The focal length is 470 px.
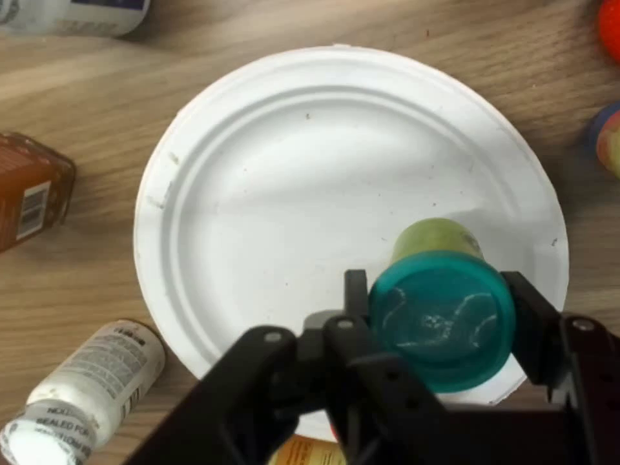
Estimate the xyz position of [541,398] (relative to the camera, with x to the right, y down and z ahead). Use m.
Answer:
(0.133, 0.096, 0.262)

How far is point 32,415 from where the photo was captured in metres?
0.233

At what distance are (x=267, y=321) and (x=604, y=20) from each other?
0.715 ft

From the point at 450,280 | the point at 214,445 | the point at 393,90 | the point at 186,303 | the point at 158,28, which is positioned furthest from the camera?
the point at 186,303

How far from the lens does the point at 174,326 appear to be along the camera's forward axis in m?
0.268

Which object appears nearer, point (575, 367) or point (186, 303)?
point (575, 367)

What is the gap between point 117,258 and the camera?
28.8 cm

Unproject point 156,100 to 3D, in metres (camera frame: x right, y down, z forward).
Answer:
(-0.076, -0.066, 0.246)

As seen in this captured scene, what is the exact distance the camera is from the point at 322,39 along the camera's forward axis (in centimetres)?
21.7

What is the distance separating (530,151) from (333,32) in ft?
0.335

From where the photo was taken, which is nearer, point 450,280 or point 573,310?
point 450,280

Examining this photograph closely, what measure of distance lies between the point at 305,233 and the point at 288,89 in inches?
3.04

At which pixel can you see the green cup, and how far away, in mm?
(440, 323), 157 mm

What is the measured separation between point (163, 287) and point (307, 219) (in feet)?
0.282

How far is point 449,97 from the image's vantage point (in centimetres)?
19.4

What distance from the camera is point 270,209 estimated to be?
25.1 centimetres

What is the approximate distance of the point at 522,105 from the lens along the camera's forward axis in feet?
0.682

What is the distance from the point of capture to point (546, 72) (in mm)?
201
